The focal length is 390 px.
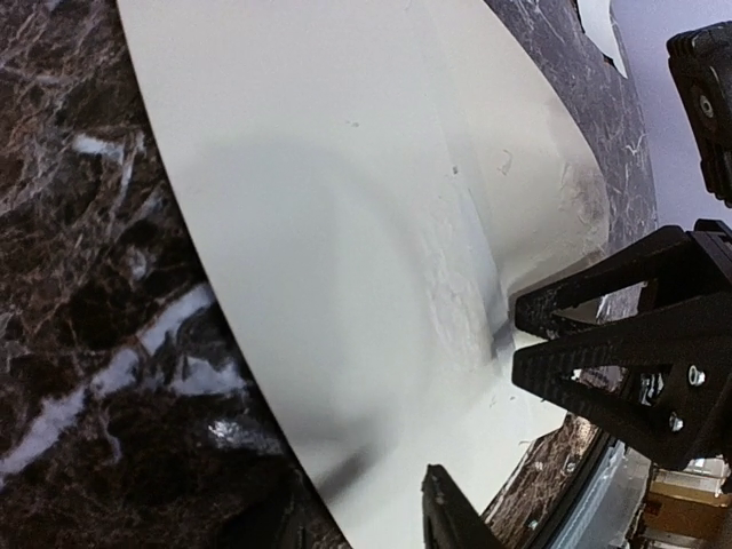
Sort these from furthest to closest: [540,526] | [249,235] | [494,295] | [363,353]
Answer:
[540,526]
[494,295]
[363,353]
[249,235]

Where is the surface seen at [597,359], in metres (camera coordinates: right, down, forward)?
(0.076, 0.026, 0.105)

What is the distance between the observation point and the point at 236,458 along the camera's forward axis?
0.276 feet

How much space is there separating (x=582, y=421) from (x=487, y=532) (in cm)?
23.5

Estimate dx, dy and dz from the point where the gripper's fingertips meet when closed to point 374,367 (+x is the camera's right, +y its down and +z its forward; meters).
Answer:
(0.003, -0.028, 0.015)

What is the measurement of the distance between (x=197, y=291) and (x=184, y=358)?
0.015m

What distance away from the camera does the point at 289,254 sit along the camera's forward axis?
0.300 feet

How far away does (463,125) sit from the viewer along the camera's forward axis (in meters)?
0.134

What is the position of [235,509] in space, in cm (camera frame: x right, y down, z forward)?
(-3.0, 5.8, 8.3)

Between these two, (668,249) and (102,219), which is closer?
(102,219)

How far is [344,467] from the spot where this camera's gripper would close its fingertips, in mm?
11

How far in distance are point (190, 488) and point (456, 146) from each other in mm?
131

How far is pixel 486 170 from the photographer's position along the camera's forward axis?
0.467ft

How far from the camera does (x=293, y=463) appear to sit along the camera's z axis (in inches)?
3.71

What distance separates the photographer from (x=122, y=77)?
0.216 ft

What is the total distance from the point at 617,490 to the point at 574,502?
0.213 meters

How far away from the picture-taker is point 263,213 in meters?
0.087

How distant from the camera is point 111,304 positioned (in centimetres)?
6.8

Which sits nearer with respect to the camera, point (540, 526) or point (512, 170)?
point (512, 170)

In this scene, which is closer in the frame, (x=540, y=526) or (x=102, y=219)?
(x=102, y=219)

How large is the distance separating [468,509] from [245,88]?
10.5cm

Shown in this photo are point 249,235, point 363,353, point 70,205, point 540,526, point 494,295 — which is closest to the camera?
point 70,205

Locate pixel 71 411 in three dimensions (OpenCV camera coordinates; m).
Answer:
(-0.057, 0.027, 0.061)

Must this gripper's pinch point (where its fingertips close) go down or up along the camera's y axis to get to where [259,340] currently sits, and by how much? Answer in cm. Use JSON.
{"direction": "up", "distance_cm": 3.9}

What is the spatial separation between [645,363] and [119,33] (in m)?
0.163

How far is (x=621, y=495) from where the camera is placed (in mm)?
412

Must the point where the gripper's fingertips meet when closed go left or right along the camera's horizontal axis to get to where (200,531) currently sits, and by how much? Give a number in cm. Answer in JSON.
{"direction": "left", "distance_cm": 4.1}
